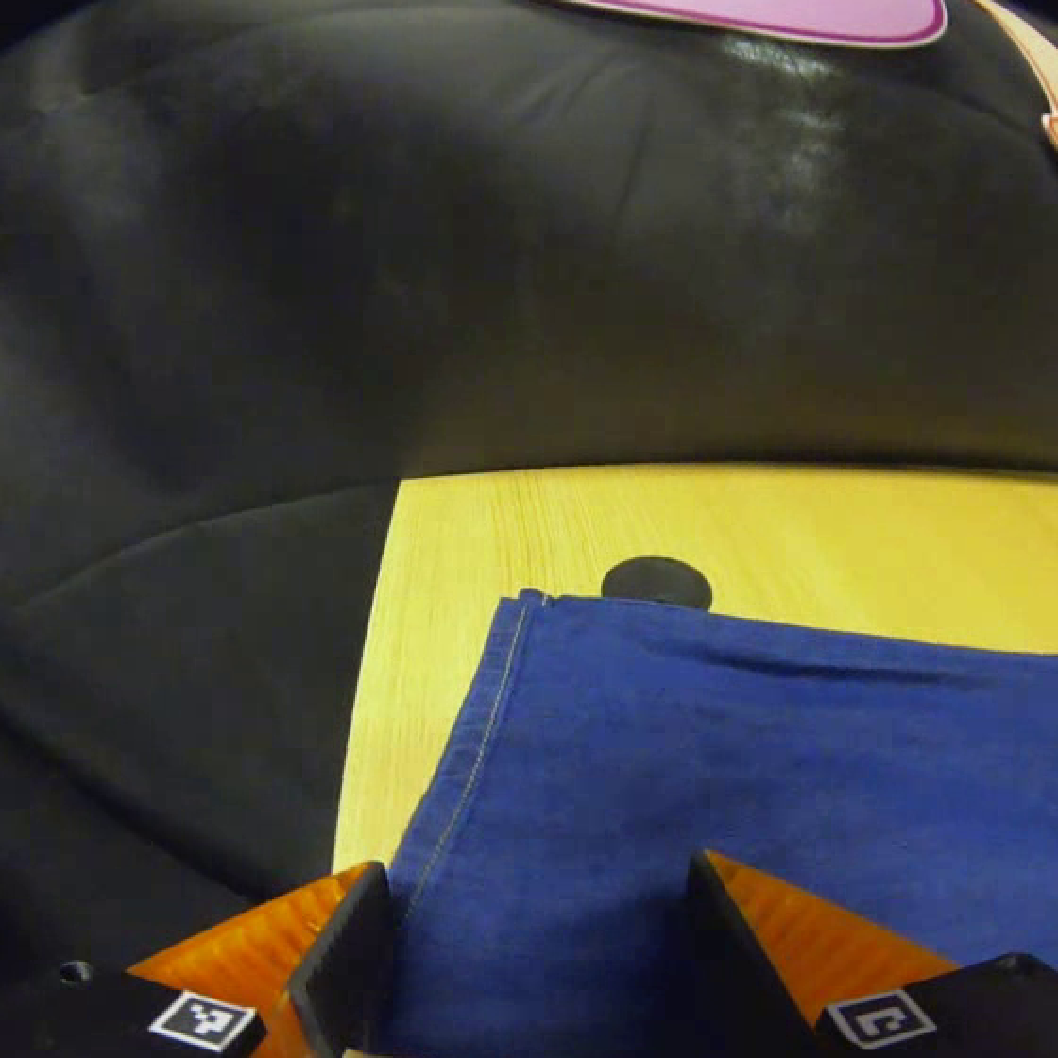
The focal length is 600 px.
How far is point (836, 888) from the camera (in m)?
0.167
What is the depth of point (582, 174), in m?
0.221
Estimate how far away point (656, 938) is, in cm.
16.0
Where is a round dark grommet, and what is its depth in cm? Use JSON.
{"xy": [658, 580], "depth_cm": 30.3}
